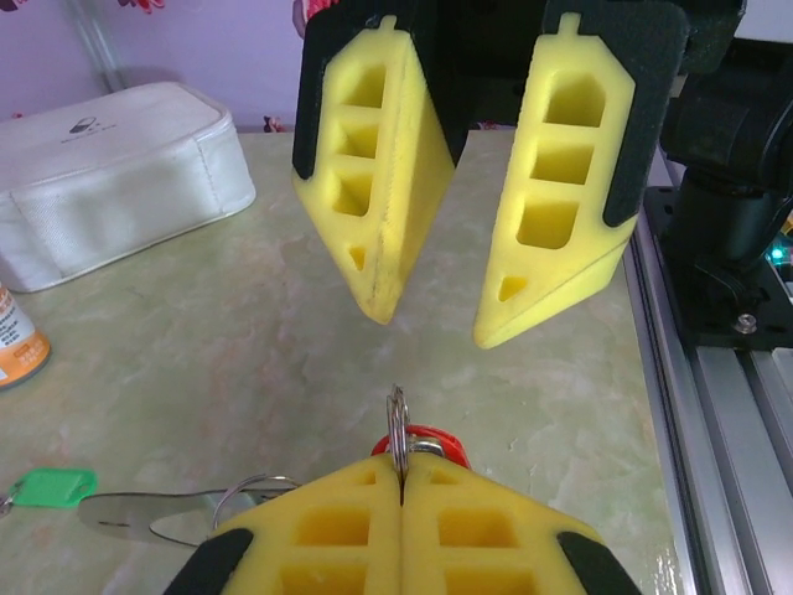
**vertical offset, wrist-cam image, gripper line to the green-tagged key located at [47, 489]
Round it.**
Down by 6 in.

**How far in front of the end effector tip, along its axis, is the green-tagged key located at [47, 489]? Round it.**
4 in.

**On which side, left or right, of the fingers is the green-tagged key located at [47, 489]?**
Left.

